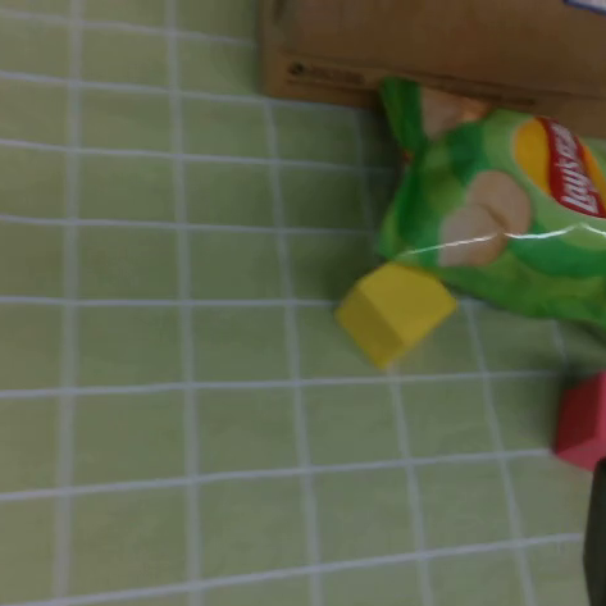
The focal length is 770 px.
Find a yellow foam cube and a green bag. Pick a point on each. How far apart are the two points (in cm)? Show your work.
Yellow foam cube: pixel (397, 304), depth ≈ 35.1 cm
Green bag: pixel (509, 208), depth ≈ 34.0 cm
Offset in the image plane ≈ 6.4 cm
Depth offset = 35.1 - 34.0 = 1.1 cm
Distance = √(offset in the image plane² + depth offset²) = √(6.4² + 1.1²) = 6.5 cm
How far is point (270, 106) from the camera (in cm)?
42.1
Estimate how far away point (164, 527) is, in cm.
30.7
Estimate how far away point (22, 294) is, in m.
0.330
